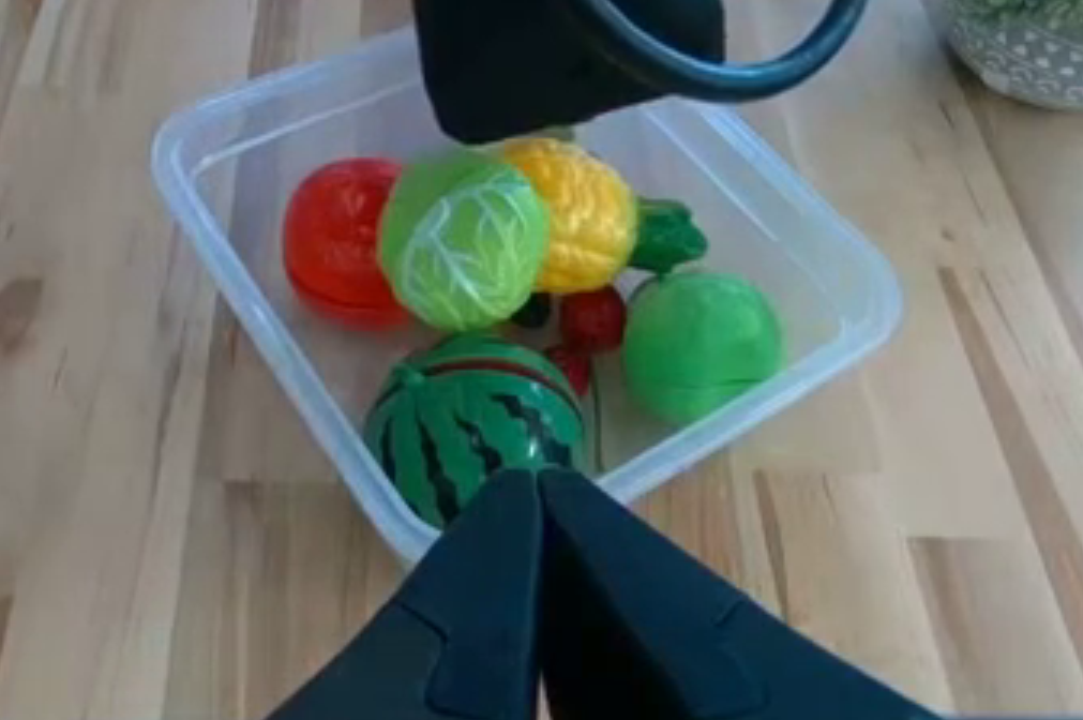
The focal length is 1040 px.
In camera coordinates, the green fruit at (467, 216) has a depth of 29 cm.
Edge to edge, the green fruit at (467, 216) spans 5 cm.
